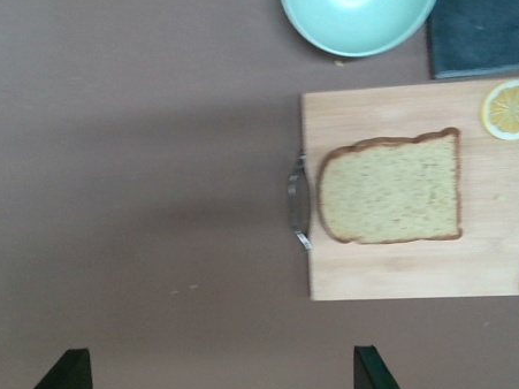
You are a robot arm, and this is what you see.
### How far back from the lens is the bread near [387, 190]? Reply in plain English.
The bread near [387, 190] has a depth from the camera of 17.8 inches.

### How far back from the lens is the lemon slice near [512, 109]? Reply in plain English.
The lemon slice near [512, 109] has a depth from the camera of 17.0 inches.

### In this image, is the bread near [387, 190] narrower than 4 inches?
nope

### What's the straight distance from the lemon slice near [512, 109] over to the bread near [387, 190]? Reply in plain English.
The lemon slice near [512, 109] and the bread near [387, 190] are 5.6 inches apart.

